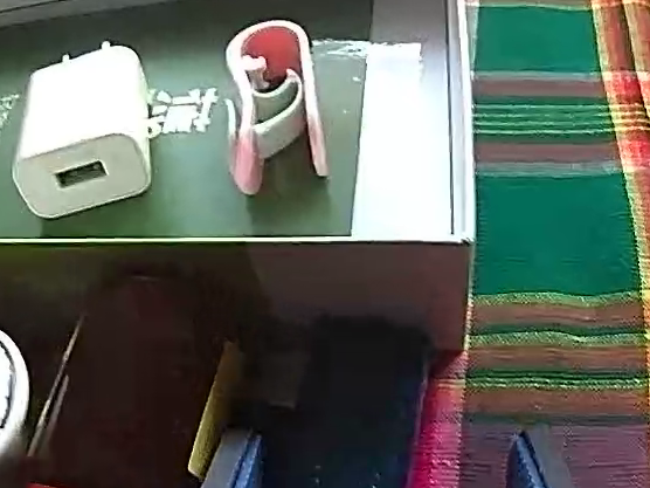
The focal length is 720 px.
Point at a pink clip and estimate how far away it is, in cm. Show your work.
Pixel: (271, 55)
Edge pixels: (229, 112), (317, 99)
Apparent span = sqrt((317 - 229)^2 + (112 - 99)^2) = 89 px
Physical span: about 2.2 cm
Depth = focal length * physical span / apparent span = 720 * 2.2 / 89 = 17.8 cm
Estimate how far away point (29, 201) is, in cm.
16.3
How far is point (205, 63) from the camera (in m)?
0.203
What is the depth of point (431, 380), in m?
0.139
